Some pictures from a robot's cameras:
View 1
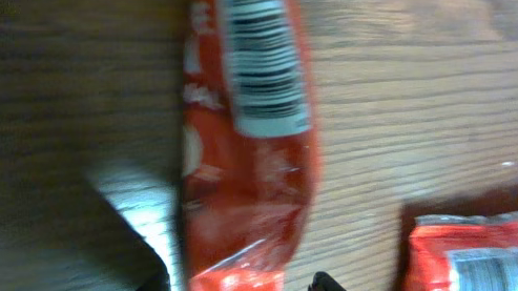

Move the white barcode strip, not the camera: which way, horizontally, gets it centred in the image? left
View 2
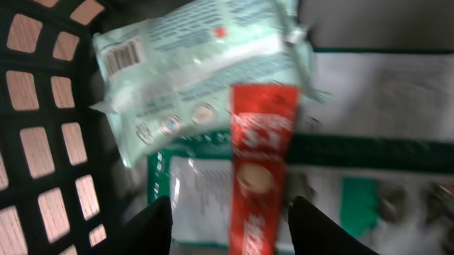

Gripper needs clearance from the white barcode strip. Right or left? right
